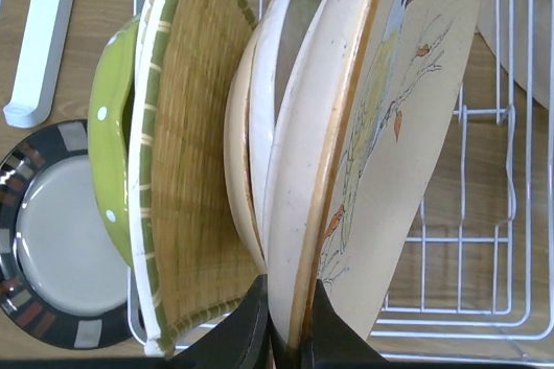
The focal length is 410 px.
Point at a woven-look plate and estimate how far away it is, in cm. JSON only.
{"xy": [197, 159], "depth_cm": 23.0}
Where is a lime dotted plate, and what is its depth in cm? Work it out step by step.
Pixel: (109, 159)
Opposite edges: (109, 236), (114, 35)
Apparent size = √((114 - 109)² + (236 - 35)²) = 201 px
Real size ≈ 10.6 cm
Distance from the camera = focal length · real size / apparent size = 410 · 10.6 / 201 = 21.6 cm
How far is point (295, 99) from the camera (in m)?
0.09
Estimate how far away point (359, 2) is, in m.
0.08
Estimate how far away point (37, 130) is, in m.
0.43
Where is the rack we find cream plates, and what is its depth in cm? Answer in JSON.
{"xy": [461, 238], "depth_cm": 36.9}
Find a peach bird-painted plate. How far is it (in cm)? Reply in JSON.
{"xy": [400, 128], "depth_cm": 19.8}
